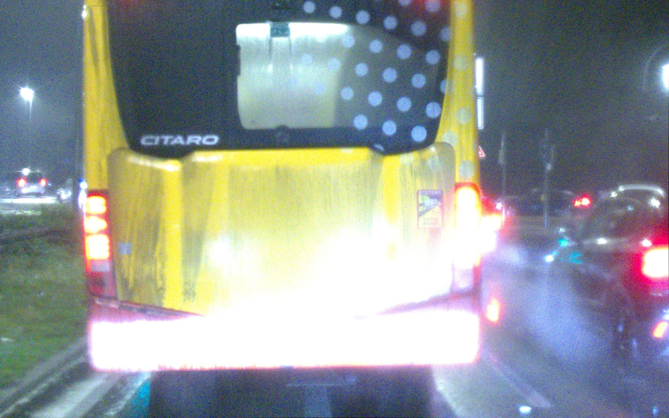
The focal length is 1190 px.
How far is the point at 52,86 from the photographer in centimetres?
692

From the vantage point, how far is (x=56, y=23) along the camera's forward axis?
7108 millimetres

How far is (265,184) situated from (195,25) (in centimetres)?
102

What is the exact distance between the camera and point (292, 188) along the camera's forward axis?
7.11 metres

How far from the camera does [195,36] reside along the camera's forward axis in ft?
23.3

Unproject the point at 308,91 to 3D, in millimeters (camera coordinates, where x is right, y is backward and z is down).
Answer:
(-145, -7144, -671)

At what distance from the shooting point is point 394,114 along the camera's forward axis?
7131 mm

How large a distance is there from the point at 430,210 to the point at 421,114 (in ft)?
1.89

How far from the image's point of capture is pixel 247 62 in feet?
23.3

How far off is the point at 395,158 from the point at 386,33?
2.45ft

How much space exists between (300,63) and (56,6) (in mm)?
1481

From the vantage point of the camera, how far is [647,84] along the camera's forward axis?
10996 mm

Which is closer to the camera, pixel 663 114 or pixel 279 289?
pixel 279 289

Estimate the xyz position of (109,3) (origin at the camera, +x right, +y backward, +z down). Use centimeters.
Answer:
(-133, -715, -120)

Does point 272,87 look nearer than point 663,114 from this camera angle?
Yes

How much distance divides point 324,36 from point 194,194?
1.22 m

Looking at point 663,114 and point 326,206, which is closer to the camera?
point 326,206

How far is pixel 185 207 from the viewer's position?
7.12m

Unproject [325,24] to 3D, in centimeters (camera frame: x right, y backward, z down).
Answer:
(-4, -712, -107)

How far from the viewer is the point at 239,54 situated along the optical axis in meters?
7.13

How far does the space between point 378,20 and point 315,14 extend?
383mm
